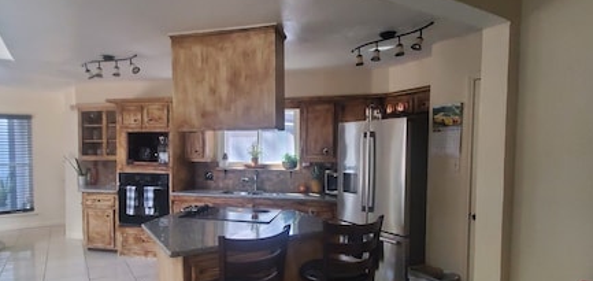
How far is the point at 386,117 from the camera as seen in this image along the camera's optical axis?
4.42 meters

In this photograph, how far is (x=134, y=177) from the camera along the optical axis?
5203 mm

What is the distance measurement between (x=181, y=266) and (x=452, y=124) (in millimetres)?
2565

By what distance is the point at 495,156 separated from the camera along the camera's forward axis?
6.27 feet

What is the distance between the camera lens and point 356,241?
2.35 metres

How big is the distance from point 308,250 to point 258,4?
184 centimetres

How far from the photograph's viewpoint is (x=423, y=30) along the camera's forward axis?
3.31 m

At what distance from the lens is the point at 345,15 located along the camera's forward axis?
296cm

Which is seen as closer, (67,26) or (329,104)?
(67,26)

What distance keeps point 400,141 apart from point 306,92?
5.83 ft

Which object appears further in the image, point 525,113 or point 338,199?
point 338,199

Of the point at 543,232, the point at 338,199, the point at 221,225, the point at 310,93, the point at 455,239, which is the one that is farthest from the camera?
the point at 310,93

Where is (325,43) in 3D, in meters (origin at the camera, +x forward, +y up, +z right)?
(3.68, 0.91, 0.26)

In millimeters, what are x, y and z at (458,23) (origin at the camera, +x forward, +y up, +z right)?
(3110, 903, 1261)

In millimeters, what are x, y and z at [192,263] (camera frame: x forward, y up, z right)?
(2272, -766, -647)

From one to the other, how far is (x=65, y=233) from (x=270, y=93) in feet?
17.6

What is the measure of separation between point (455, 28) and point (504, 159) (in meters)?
1.70

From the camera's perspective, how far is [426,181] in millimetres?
3738

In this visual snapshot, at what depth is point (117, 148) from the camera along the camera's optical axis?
535cm

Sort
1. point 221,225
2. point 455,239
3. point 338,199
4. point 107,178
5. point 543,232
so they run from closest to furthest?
point 543,232 < point 221,225 < point 455,239 < point 338,199 < point 107,178

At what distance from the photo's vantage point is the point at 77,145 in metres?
6.02

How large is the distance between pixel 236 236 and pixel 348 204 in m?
1.82

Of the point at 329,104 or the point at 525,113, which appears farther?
the point at 329,104
